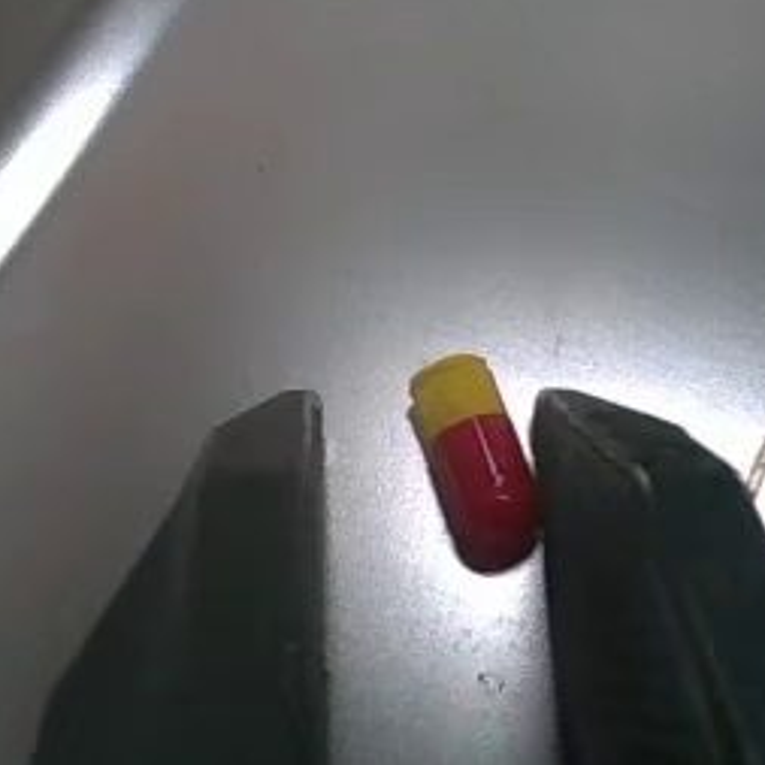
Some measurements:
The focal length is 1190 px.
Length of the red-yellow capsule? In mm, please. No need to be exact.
around 19 mm

